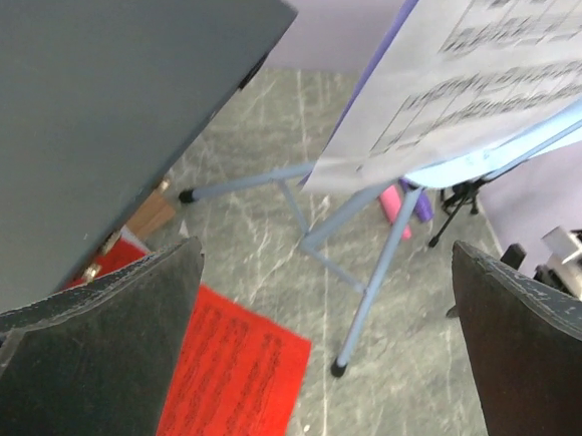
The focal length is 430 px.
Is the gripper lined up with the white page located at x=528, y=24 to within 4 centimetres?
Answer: no
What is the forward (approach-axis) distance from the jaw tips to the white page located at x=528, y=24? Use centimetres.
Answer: The white page located at x=528, y=24 is 5 centimetres ahead.
